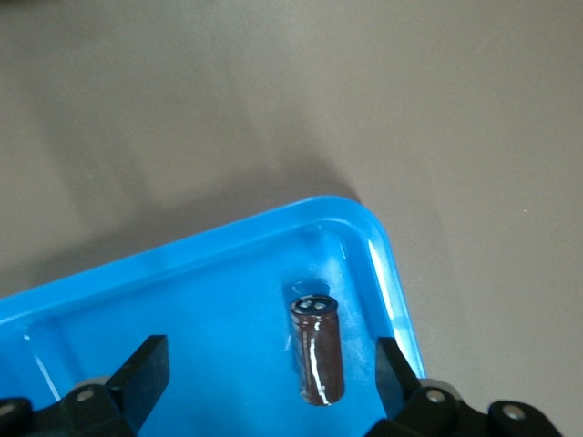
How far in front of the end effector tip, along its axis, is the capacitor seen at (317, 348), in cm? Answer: 4.4
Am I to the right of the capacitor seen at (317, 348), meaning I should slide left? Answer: no
